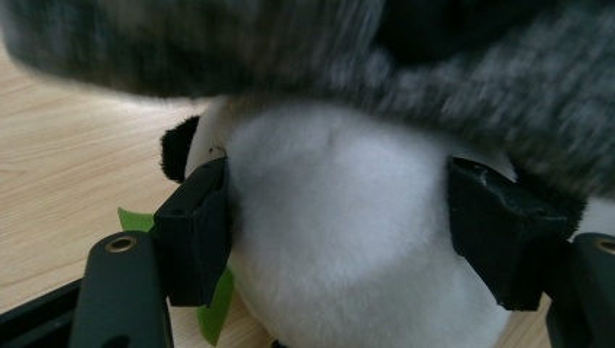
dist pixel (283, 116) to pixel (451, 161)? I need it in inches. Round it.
2 in
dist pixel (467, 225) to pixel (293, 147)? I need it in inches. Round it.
2 in
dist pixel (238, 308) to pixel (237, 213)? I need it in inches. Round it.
3 in
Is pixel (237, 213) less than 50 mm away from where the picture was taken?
no
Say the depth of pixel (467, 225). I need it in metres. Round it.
0.08 m
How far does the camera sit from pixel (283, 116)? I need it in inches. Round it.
4 in
